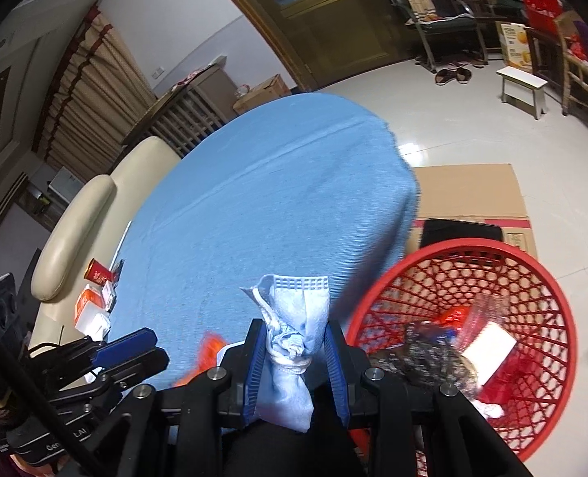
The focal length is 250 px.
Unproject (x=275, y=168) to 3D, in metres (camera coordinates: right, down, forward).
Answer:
(-0.029, -0.112, 0.392)

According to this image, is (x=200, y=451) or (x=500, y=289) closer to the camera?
(x=200, y=451)

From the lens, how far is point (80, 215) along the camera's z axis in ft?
2.055

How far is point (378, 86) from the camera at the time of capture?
1794mm

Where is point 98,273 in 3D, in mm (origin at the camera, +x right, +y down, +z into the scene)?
(-561, 85, 551)

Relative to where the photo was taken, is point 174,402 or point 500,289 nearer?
point 174,402

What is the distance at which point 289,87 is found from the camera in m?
2.363

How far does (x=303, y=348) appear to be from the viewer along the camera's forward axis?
0.331 ft

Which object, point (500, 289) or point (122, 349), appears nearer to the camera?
point (122, 349)

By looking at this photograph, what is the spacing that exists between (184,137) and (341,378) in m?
2.594

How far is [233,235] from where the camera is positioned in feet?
1.126

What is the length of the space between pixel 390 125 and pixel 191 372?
1.615 meters

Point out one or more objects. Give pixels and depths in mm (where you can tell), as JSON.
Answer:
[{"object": "red packet", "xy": [99, 274], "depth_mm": 553}, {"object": "cream sofa", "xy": [72, 234]}, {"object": "red basket", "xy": [553, 299]}]

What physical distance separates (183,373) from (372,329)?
0.222m

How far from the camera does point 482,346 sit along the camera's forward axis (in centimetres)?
20.9

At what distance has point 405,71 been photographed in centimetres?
174.6

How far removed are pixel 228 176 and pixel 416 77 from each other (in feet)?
6.664

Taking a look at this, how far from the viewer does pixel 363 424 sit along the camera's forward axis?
0.060 metres
